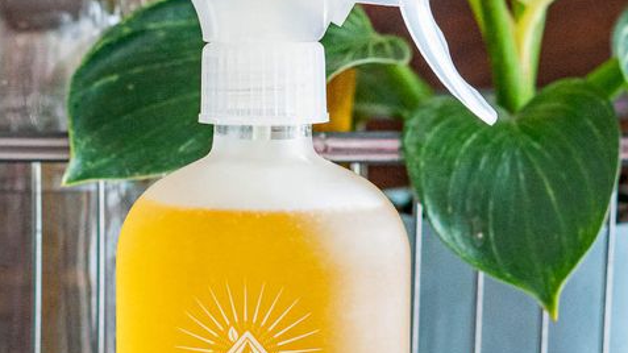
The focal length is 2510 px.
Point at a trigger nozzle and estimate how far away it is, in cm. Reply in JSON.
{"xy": [436, 40], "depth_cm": 64.6}
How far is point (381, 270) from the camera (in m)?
0.639
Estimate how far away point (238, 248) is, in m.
0.627
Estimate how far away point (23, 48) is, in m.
0.778
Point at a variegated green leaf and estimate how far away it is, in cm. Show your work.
Pixel: (169, 88)
Edge pixels: (70, 120), (395, 36)
Size in the image = √((395 − 70)² + (120 − 36)²) = 336 px
Real size ≈ 9.6 cm
Depth = focal length × real size ÷ size in the image = 2510 × 9.6 ÷ 336 = 71.7 cm
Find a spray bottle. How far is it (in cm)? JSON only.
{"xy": [273, 332], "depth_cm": 62.9}
